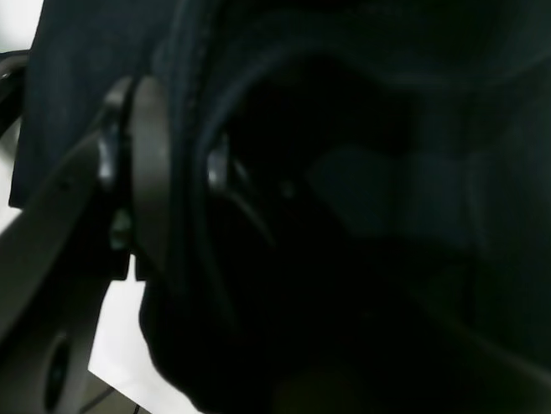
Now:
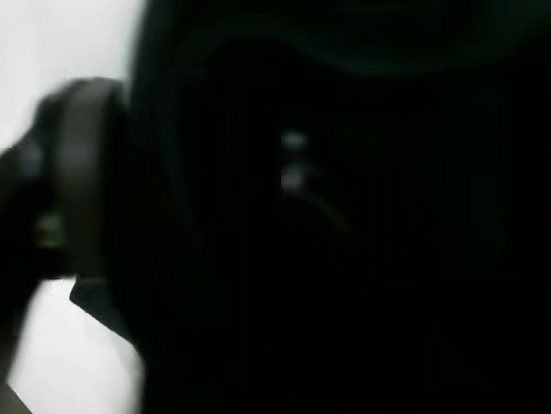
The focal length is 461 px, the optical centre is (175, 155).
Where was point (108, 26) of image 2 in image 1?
[19, 40]
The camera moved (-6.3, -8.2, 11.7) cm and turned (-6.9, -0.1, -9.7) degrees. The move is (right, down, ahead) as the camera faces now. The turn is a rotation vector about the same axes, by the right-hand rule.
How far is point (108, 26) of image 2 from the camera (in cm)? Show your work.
Match in image 1: (19, 40)
Lens distortion: small
Corrected for the turn = (19, 40) rotated by (6.9, 0.1, 9.7) degrees = (41, -47)
Disparity in y = -47 - 26 = -73 px
Pixels from centre = -47 - 155 = -202 px
Depth = (focal length * move down - pixels from centre * move ahead) / disparity = (461 * (-8.2) - (-202) * 11.7) / (-73) = (-3780.2 - (-2363.4)) / (-73) = -1416.8 / (-73) = 19.4 cm
